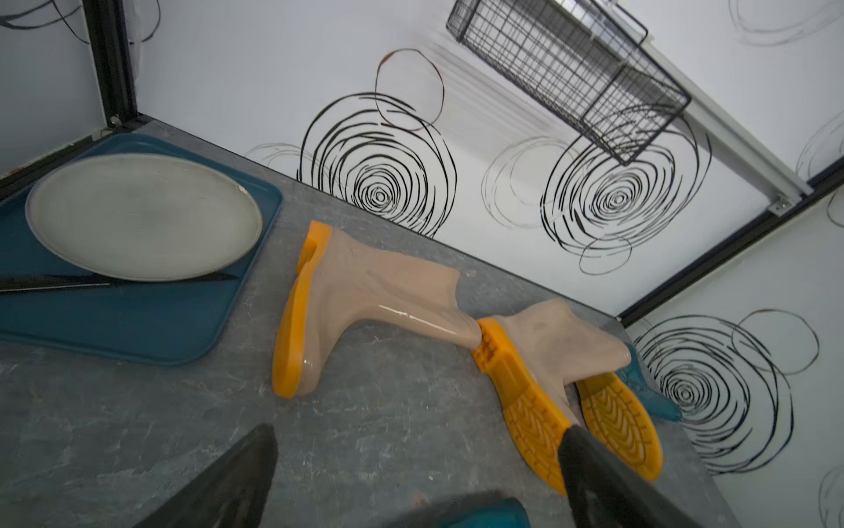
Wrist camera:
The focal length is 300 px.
[INFO] approach-axis distance from fingertips to the plate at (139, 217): 26.3 centimeters.
[INFO] TCP lateral offset to the plate: Left: 32.0 centimeters.
[INFO] the orange sole at (288, 354) forward separation from the jaw tips along the approach axis: 14.2 centimeters.
[INFO] the orange sole at (288, 354) side relative to gripper (left/right): Left.
